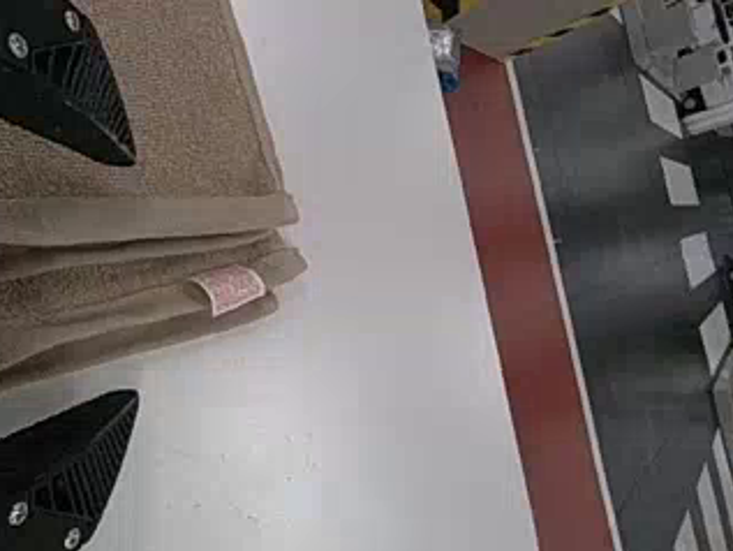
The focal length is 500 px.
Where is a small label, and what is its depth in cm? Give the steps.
Pixel: (230, 283)
Endpoints: (222, 269), (239, 307)
Apparent span = sqrt((239 - 222)**2 + (307 - 269)**2) = 42 px
Physical span ~ 2.0 cm
Distance = focal length * physical span / apparent span = 500 * 2.0 / 42 = 23.8 cm
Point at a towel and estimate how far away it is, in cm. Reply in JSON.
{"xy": [89, 309], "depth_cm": 19.6}
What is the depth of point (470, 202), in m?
2.24
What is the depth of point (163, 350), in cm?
21.9
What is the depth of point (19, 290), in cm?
18.2
